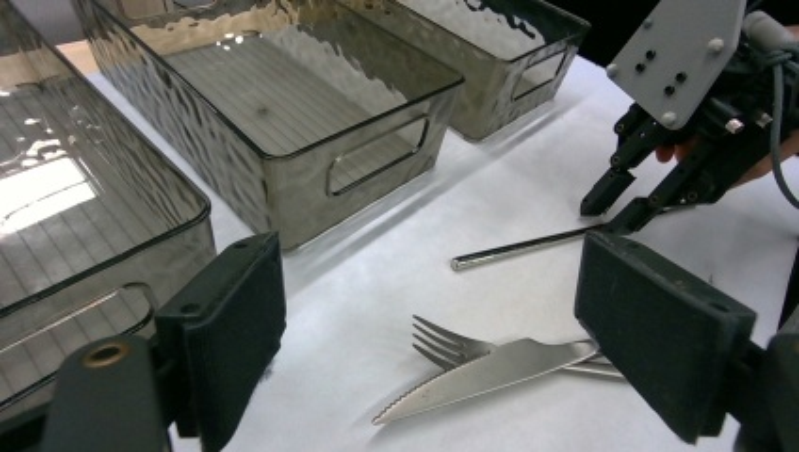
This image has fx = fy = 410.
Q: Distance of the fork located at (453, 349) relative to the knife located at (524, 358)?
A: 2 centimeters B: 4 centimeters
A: B
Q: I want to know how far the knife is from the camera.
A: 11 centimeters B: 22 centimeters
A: B
